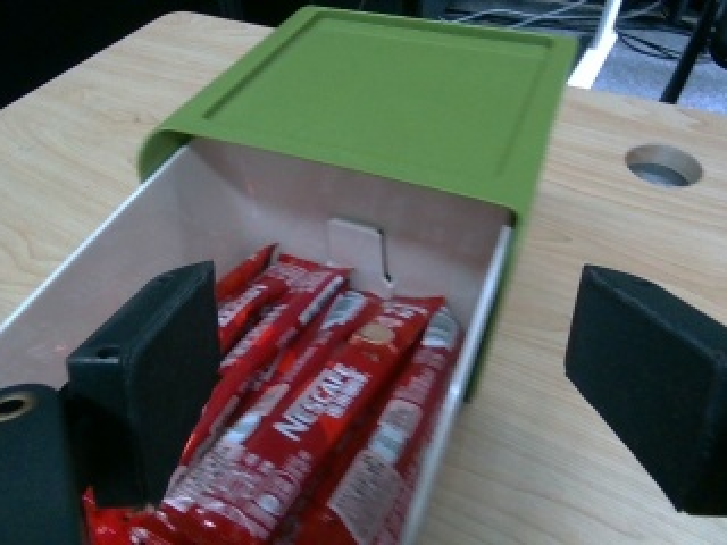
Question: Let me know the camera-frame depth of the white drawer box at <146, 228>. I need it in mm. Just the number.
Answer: 188

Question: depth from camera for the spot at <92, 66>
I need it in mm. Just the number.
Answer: 499

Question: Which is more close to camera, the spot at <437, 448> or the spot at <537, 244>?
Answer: spot at <437, 448>

